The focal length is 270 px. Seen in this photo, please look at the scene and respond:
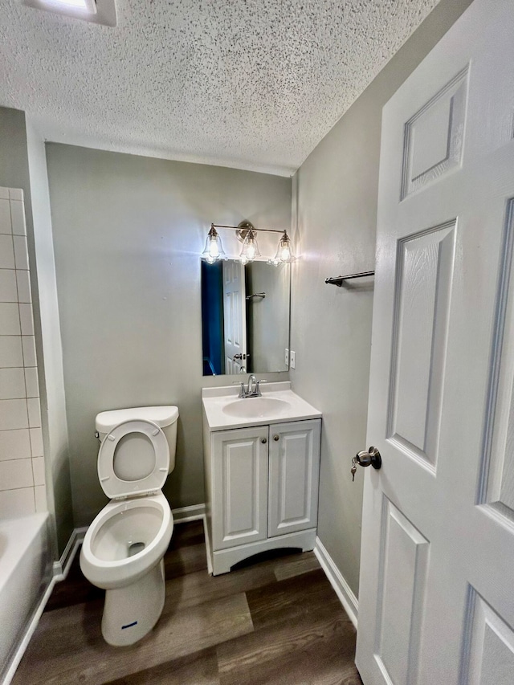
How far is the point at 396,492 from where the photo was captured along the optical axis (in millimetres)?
793

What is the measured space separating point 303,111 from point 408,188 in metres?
0.85

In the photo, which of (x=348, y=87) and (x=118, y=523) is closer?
(x=348, y=87)

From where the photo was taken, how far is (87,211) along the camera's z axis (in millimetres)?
1567

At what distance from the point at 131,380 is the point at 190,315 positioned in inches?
21.5

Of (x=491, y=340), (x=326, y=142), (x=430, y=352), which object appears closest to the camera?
(x=491, y=340)

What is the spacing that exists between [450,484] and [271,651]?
118cm

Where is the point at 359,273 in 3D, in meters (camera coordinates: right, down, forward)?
(0.44, -0.30, 1.19)

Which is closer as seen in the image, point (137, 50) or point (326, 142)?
point (137, 50)

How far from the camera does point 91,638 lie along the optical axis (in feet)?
3.91

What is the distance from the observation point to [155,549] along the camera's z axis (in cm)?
118

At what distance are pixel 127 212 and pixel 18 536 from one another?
175 centimetres

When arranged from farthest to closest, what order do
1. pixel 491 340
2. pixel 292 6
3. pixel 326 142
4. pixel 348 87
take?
pixel 326 142
pixel 348 87
pixel 292 6
pixel 491 340

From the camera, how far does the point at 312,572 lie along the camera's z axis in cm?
150

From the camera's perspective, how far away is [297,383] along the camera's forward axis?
187 cm

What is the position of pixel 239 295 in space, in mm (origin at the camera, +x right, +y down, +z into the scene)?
(-117, -321, 1850)

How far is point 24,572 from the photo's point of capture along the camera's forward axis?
3.91 feet

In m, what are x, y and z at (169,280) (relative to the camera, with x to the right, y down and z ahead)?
(-0.55, -0.39, 1.72)

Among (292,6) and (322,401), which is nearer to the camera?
(292,6)

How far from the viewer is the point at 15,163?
1271 mm

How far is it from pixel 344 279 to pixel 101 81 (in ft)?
4.24

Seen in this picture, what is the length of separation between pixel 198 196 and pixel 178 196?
12cm

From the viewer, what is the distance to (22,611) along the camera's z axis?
1.16 m
